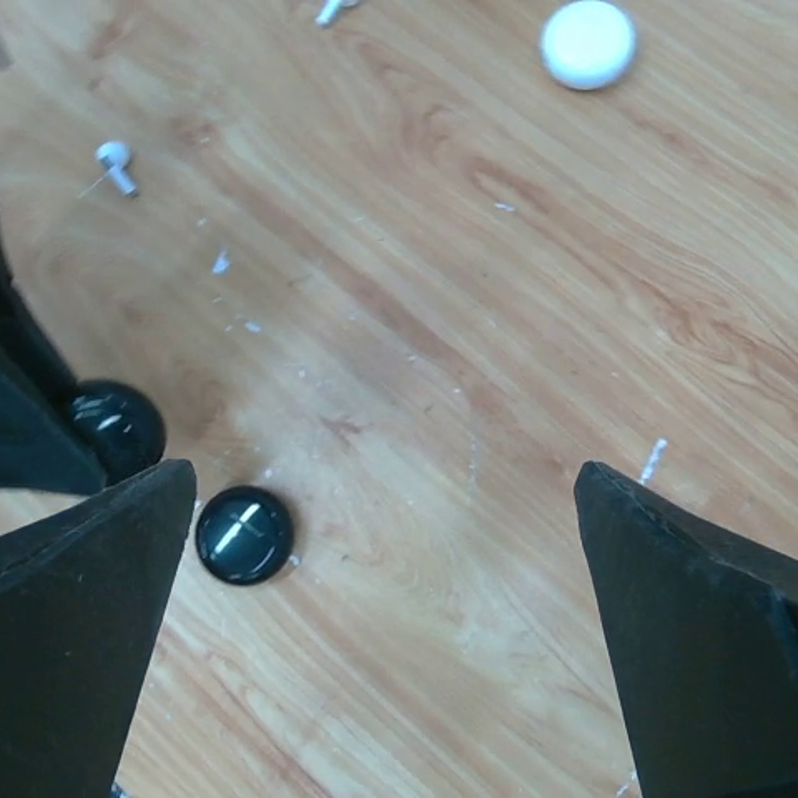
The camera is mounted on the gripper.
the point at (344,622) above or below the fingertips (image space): below
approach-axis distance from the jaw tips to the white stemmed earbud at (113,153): 26.0 centimetres
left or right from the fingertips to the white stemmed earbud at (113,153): left
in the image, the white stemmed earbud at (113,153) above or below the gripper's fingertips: above
